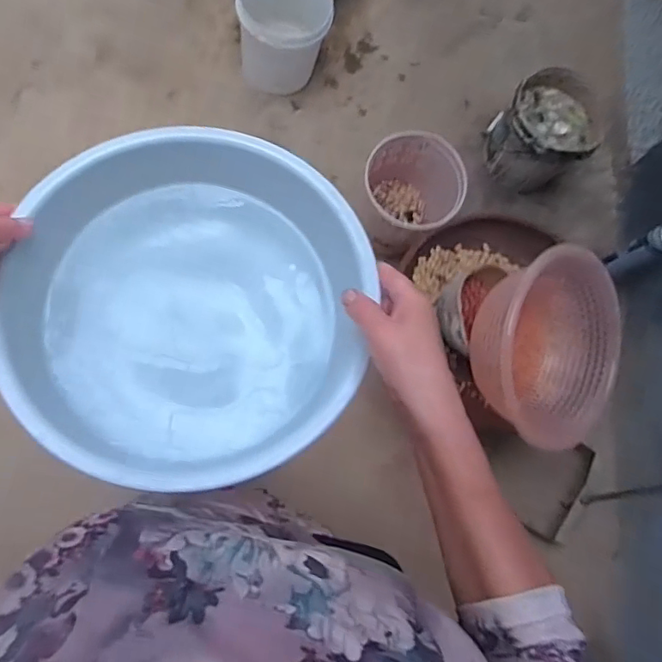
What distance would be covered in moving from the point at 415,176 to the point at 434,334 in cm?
116.7

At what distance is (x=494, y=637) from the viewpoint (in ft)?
1.230

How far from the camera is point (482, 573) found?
371 millimetres

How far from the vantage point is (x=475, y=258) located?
1250 mm

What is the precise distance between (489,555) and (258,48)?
4.963ft

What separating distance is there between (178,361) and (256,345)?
77mm

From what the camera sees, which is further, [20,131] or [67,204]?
[20,131]

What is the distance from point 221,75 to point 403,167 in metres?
0.641

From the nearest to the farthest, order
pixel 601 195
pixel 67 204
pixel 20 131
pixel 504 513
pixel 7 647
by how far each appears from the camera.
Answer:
pixel 7 647
pixel 504 513
pixel 67 204
pixel 20 131
pixel 601 195

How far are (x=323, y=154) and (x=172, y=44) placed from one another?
0.575 meters

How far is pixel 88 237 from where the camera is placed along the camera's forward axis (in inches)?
19.39

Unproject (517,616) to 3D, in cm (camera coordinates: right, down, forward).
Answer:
(12.0, 18.7, 35.8)

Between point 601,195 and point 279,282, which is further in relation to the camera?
point 601,195

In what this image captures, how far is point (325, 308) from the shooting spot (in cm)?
52.1

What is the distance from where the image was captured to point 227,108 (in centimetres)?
154.5

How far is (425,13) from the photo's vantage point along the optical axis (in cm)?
176.6

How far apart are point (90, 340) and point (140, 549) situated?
0.846 feet

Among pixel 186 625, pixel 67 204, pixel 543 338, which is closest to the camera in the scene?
pixel 186 625

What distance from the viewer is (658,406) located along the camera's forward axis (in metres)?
1.343

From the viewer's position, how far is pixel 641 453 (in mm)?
1342

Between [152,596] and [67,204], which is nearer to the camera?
[152,596]

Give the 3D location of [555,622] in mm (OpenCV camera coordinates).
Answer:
(145, 190, 359)

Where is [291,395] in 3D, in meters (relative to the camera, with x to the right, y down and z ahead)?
(-0.039, 0.060, 0.486)
